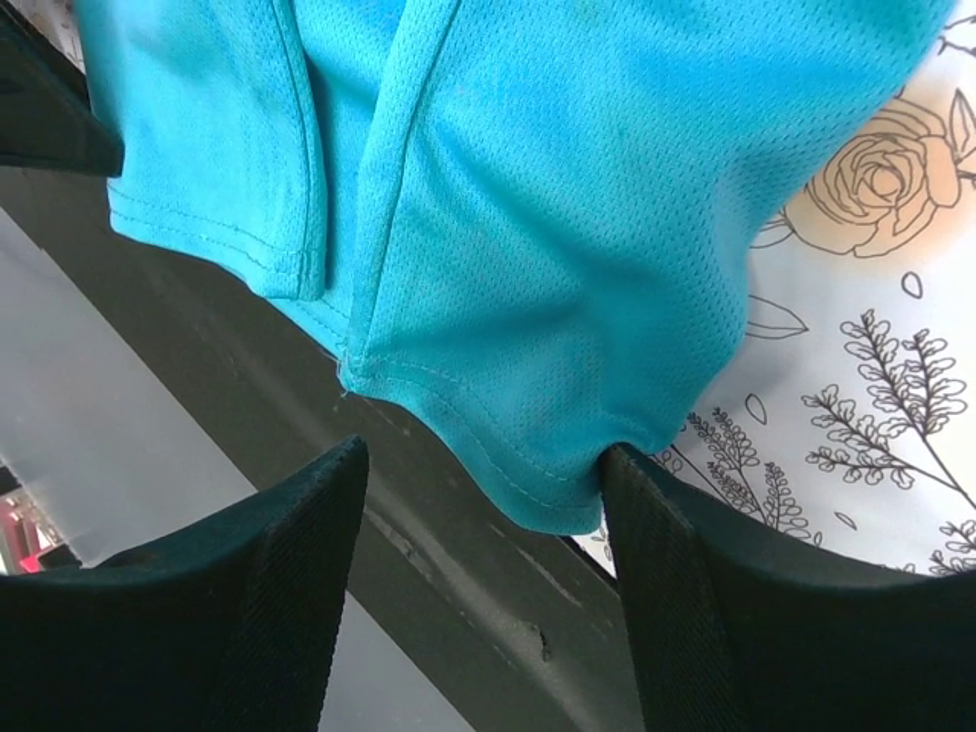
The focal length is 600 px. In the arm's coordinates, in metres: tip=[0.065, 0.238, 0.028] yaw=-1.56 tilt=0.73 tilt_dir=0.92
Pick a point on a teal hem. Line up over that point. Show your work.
Teal hem: at (557, 482)
Going straight down, the gripper lands at: (482, 449)
Error right in the image ≈ 0.021 m
Error up in the image ≈ -0.001 m
Image right, in the arm's axes = (cos(yaw), sin(yaw)) = (cos(-1.56), sin(-1.56)) = (0.011, -1.000)
Image up, in the arm's axes = (-sin(yaw), cos(yaw)) = (1.000, 0.011)
Move = error right * image right + error up * image up = 0.021 * (0.011, -1.000) + (-0.001) * (1.000, 0.011) = (-0.001, -0.021) m
New position = tip + move = (0.065, 0.238) + (-0.001, -0.021) = (0.064, 0.217) m
Distance to move = sqrt((-0.001)^2 + (-0.021)^2) = 0.021 m
Lined up already (within 0.02 m)? 0.021 >= 0.02, so no
